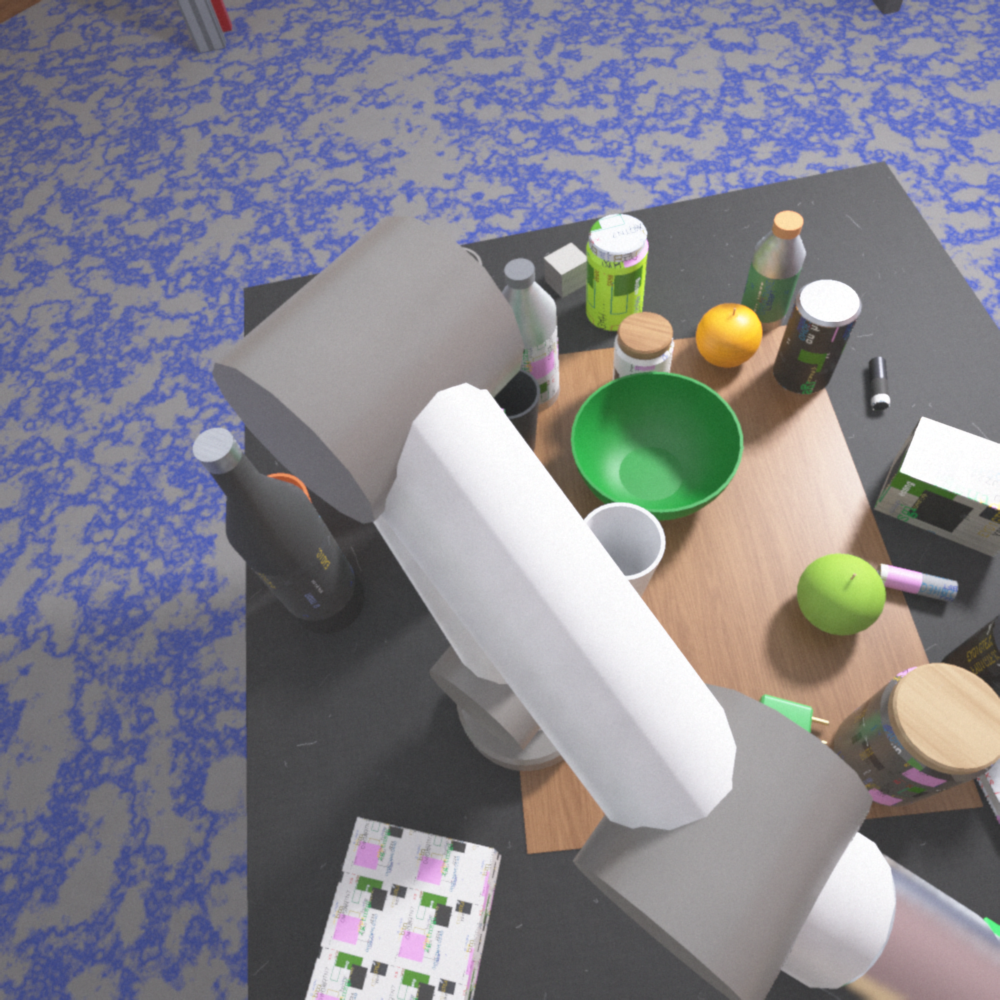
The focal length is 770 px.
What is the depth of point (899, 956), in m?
0.346
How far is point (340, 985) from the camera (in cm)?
59.2
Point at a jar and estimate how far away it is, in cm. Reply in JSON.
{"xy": [922, 734], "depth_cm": 55.7}
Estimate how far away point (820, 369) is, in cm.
85.1
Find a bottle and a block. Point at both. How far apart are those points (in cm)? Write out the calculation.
Bottle: at (775, 271), depth ≈ 86.4 cm
Block: at (565, 270), depth ≈ 97.6 cm
Offset across the image ≈ 23.0 cm
Depth offset = 97.6 − 86.4 = 11.2 cm
Total distance = √(offset across the image² + depth offset²) = √(23.0² + 11.2²) = 25.6 cm
